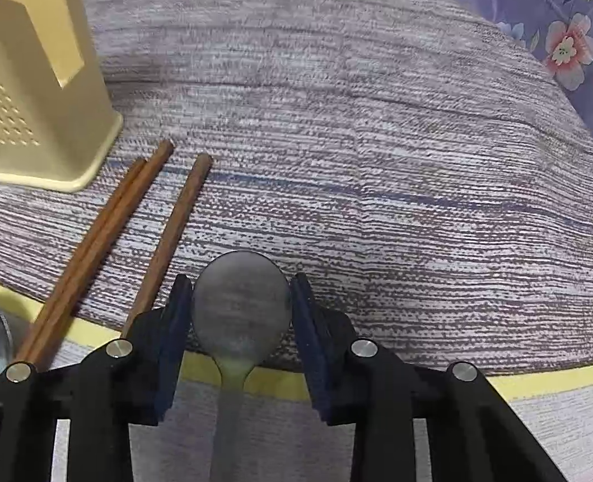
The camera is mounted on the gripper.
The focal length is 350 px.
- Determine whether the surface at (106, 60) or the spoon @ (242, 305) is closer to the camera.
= spoon @ (242, 305)
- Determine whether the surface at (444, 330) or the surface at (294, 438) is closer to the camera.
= surface at (294, 438)
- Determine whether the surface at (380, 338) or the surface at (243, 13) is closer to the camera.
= surface at (380, 338)
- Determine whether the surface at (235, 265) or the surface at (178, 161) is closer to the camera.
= surface at (235, 265)
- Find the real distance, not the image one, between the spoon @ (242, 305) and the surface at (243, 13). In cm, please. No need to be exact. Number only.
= 26
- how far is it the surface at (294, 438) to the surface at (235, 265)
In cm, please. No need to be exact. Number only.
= 7
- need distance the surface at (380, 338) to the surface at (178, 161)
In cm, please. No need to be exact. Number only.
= 13
